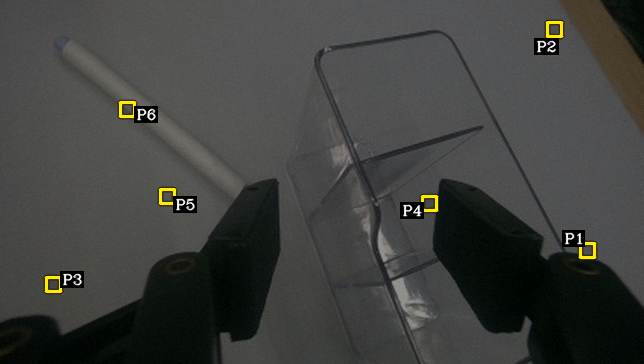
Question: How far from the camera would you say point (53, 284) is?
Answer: 16 centimetres.

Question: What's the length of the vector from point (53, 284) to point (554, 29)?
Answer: 43 centimetres.

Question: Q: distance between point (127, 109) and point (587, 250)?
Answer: 33 centimetres.

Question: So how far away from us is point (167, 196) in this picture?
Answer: 19 centimetres.

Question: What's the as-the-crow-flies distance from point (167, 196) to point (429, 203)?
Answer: 17 centimetres.

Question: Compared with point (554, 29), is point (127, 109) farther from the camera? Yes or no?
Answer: No.

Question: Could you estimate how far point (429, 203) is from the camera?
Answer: 23 centimetres.

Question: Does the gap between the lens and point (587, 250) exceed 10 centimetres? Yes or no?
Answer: Yes.

